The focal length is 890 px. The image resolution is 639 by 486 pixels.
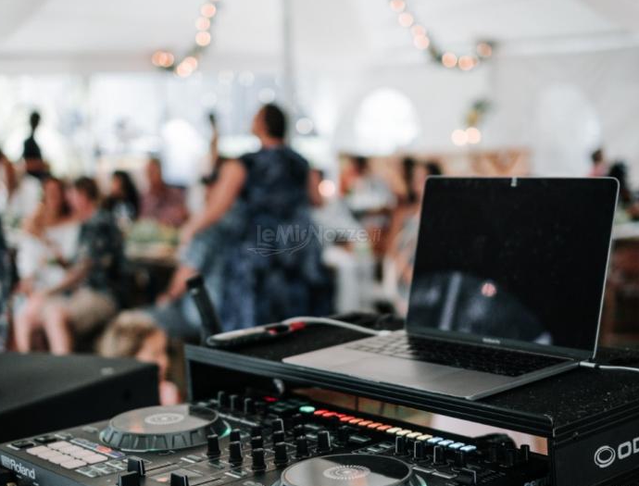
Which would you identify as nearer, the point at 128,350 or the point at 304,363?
the point at 304,363

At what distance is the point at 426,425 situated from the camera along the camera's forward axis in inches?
48.4

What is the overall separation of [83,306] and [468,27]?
3714 millimetres

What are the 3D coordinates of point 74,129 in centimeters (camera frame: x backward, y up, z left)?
(-593, 76, 163)

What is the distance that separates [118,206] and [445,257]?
11.5 feet

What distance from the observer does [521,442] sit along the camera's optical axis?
105cm

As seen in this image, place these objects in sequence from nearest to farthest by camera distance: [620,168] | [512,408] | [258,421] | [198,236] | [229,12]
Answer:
[512,408], [258,421], [198,236], [620,168], [229,12]

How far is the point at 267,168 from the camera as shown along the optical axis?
3129mm

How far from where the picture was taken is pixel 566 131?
20.9 ft

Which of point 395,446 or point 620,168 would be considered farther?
point 620,168

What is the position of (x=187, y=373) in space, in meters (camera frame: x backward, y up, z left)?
(-1.29, -0.19, 0.19)

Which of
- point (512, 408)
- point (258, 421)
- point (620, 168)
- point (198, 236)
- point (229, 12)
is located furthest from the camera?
point (229, 12)

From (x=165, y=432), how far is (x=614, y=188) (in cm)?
60

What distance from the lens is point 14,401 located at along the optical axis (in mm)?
1312

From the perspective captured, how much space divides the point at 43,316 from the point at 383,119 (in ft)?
13.2

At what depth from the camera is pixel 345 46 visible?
712 centimetres

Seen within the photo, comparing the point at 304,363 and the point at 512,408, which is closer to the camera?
the point at 512,408

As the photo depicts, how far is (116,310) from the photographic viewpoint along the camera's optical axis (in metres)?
4.09

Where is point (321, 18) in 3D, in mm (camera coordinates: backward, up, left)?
(-6746, 1699, -18)

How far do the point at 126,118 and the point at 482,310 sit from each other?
18.1 ft

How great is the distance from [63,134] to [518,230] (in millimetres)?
5130

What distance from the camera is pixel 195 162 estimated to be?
6.52 meters

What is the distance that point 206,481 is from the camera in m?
0.90
